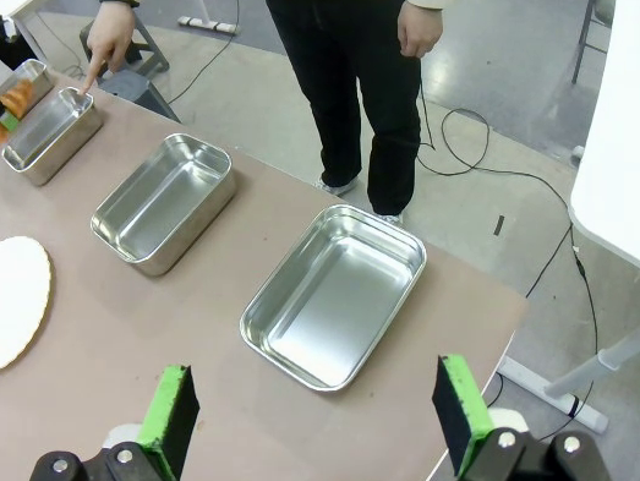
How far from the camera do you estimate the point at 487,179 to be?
1.62 m

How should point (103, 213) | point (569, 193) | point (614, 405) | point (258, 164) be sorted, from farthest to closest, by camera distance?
point (569, 193) > point (614, 405) > point (258, 164) > point (103, 213)

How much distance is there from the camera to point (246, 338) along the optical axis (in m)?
0.42

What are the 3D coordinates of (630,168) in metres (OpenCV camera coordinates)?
(0.457, -0.107, 0.529)

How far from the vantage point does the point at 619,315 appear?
49.97 inches

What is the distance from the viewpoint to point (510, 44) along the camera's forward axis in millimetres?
2029

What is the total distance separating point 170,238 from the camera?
48.9 cm

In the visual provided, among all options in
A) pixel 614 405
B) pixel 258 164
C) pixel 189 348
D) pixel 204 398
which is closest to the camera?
pixel 204 398

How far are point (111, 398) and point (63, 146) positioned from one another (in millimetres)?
438

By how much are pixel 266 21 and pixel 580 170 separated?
7.545ft

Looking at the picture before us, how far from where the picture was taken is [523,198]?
1560 millimetres

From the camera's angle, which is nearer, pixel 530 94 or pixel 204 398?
pixel 204 398

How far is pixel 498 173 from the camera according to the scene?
1629 mm

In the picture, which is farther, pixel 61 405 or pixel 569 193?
pixel 569 193

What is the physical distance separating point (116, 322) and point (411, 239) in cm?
36.6

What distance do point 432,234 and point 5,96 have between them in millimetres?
1345

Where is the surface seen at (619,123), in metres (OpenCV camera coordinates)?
(0.480, -0.188, 0.574)

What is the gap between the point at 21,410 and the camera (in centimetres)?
45.2

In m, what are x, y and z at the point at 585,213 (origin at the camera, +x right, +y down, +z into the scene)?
(0.347, -0.036, 0.505)

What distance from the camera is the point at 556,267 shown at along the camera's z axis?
4.600 ft

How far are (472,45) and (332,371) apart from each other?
2121mm

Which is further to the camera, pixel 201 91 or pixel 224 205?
pixel 201 91

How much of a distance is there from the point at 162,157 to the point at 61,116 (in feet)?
1.09
